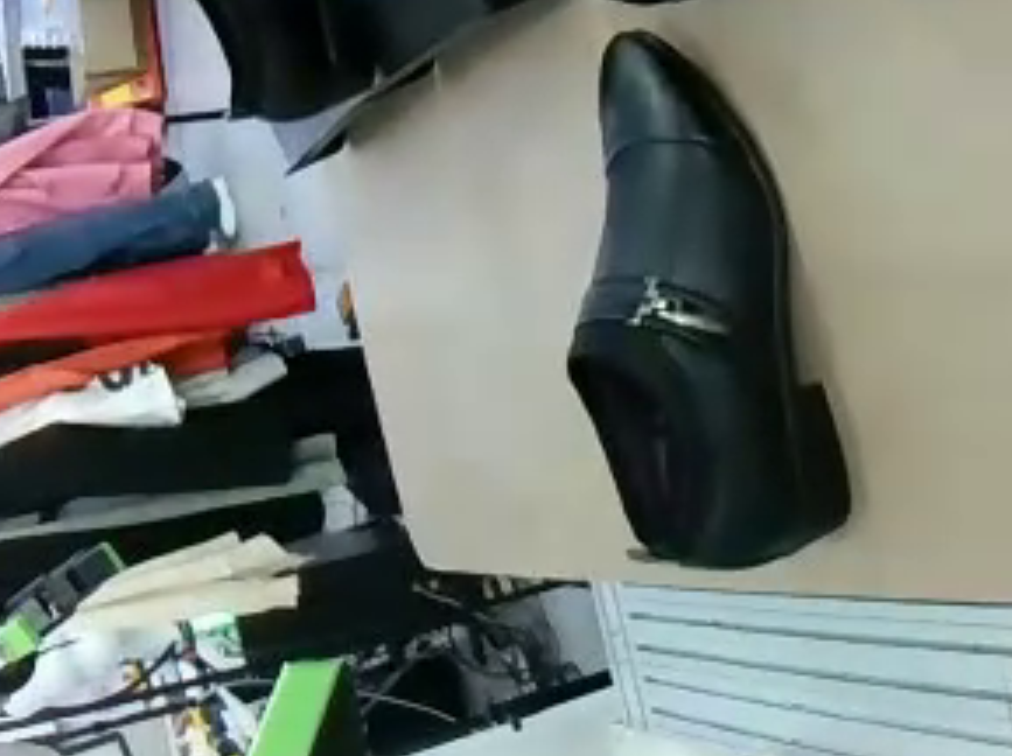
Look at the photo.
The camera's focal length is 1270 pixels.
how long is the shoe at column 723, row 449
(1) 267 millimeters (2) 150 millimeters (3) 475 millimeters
(1)
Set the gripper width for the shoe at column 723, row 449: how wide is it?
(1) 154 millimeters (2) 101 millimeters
(2)
